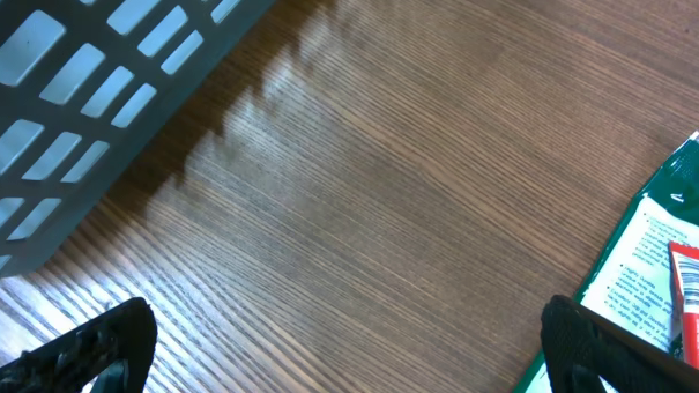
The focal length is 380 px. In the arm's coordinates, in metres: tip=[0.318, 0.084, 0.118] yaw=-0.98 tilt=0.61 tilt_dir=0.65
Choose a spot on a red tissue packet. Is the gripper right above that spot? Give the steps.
Red tissue packet: pixel (692, 260)
Spot straight below the gripper: (357, 276)
Gap right in the picture: about 0.181 m
Gap up in the picture: about 0.012 m
Picture right, in the arm's axes = (cos(yaw), sin(yaw)) = (cos(-0.98), sin(-0.98)) = (0.557, -0.830)
Picture up, in the arm's axes = (-sin(yaw), cos(yaw)) = (0.830, 0.557)
Move = gap right * picture right + gap up * picture up = 0.181 * (0.557, -0.830) + 0.012 * (0.830, 0.557) = (0.111, -0.144) m
Target = tip + move = (0.318, 0.084) + (0.111, -0.144) = (0.429, -0.060) m
Distance to move = sqrt(0.111^2 + (-0.144)^2) = 0.182 m
Lined up (within 0.02 m)? 0.182 >= 0.02, so no
